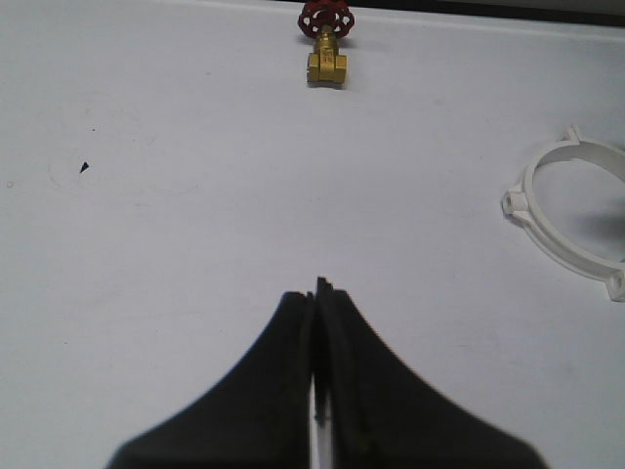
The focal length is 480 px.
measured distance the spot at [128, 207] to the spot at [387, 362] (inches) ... 12.2
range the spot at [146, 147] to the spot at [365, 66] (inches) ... 8.6
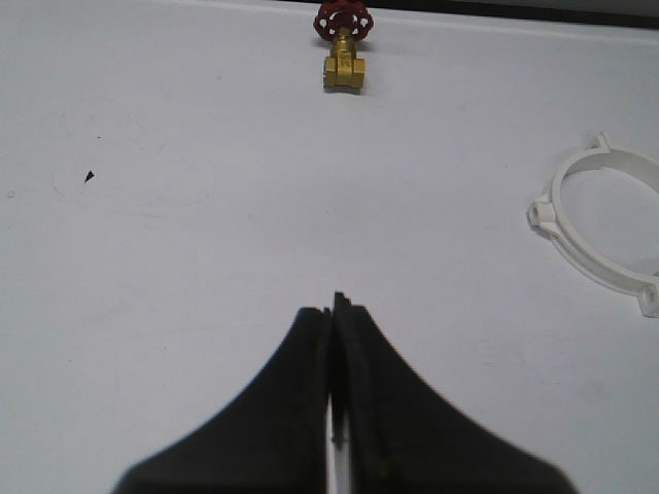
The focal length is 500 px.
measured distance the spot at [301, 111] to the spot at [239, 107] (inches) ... 2.0
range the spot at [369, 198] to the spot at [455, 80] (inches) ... 6.4
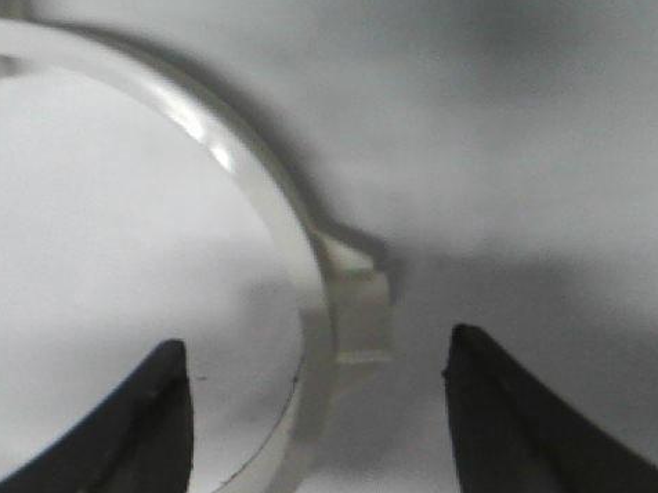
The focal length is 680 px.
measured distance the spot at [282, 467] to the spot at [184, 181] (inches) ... 2.4
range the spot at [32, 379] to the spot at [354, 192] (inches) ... 3.3
